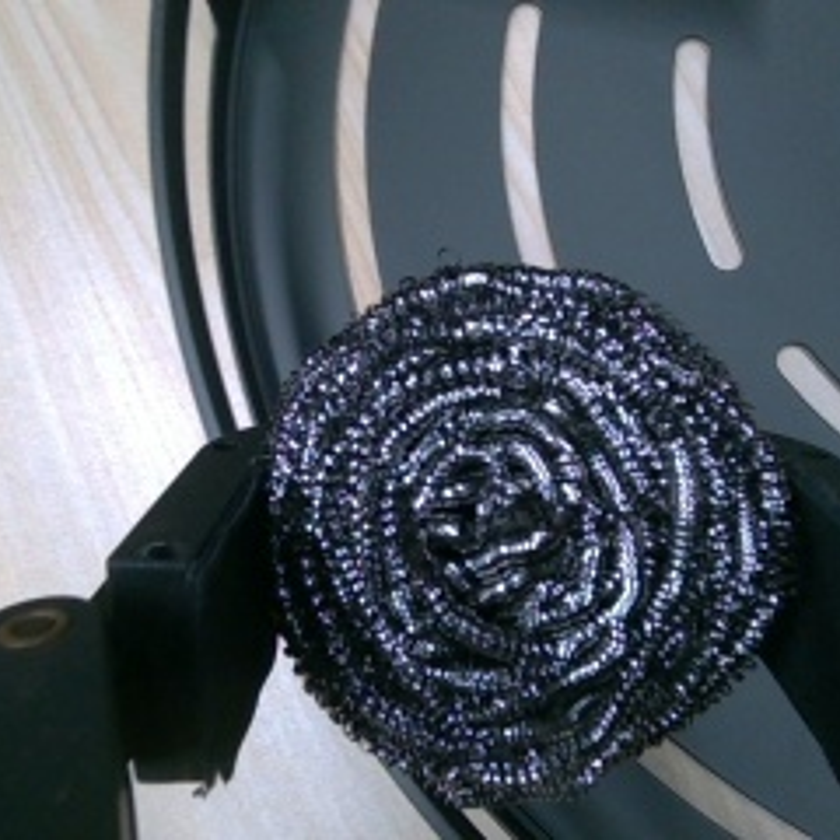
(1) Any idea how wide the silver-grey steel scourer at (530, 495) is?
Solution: Something like 5 cm.
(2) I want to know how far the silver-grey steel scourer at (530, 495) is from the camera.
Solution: The camera is 8 cm from the silver-grey steel scourer at (530, 495).
